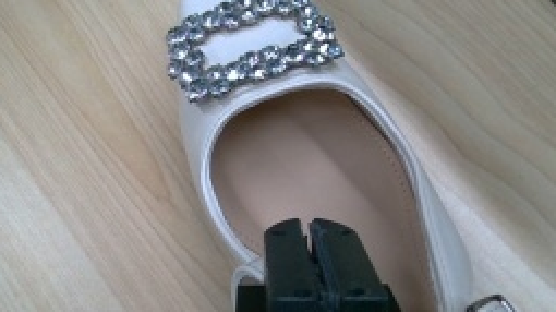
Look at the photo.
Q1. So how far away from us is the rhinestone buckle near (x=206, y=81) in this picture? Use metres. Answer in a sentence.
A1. The distance from the camera to the rhinestone buckle near (x=206, y=81) is 0.152 metres.

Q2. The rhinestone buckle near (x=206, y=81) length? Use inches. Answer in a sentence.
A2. From one end to the other, the rhinestone buckle near (x=206, y=81) is roughly 2.2 inches.

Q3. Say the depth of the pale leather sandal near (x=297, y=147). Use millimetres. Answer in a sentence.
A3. Along the camera's viewing axis, the pale leather sandal near (x=297, y=147) is 181 millimetres out.

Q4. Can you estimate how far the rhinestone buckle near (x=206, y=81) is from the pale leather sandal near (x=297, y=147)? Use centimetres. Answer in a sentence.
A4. The distance separating the pale leather sandal near (x=297, y=147) and the rhinestone buckle near (x=206, y=81) is roughly 4.6 centimetres.

